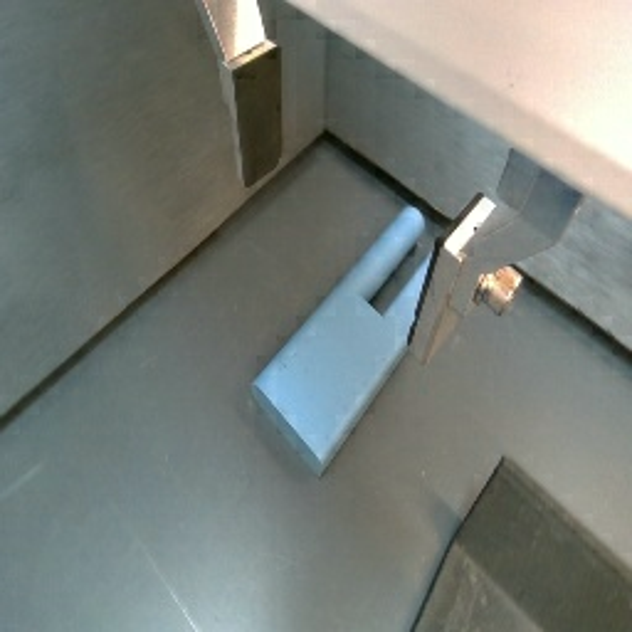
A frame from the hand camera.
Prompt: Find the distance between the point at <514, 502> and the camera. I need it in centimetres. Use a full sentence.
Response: Relative to the camera, the point at <514, 502> sits at a depth of 17.4 centimetres.

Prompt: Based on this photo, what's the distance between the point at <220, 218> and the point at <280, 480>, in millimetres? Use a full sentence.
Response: In the real scene, the point at <220, 218> and the point at <280, 480> are separated by 144 millimetres, point to point.

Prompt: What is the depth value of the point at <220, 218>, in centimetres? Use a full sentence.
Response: Looking through the camera, the point at <220, 218> is about 27.4 centimetres away.

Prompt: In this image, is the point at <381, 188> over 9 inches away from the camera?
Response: Yes

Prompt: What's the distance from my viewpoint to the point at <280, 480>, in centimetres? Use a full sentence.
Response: The camera is separated from the point at <280, 480> by 20.4 centimetres.

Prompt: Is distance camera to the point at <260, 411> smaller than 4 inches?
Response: No

